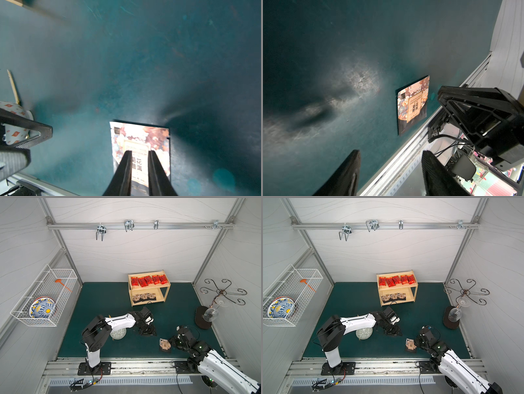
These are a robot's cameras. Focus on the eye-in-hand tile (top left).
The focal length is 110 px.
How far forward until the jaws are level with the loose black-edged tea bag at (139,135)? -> For the fingertips to be even with the loose black-edged tea bag at (139,135), the arm must advance 33 mm.
